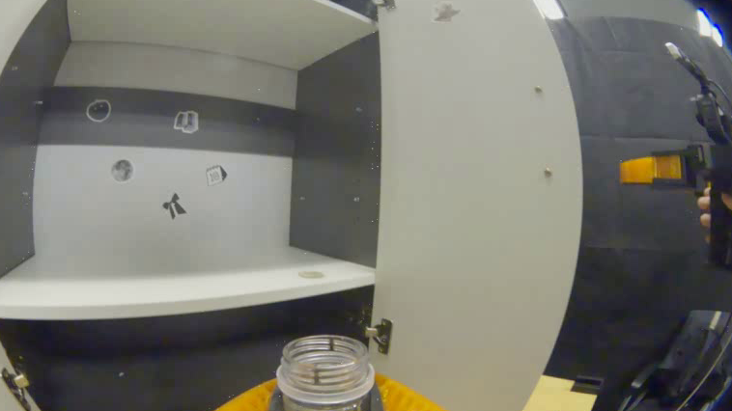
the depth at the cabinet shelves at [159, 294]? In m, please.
0.262 m.
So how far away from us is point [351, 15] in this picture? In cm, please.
41.3 cm.
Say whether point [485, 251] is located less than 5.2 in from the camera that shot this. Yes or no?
No.
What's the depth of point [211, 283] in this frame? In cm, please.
32.8 cm.
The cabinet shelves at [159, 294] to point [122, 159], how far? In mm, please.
310 mm.
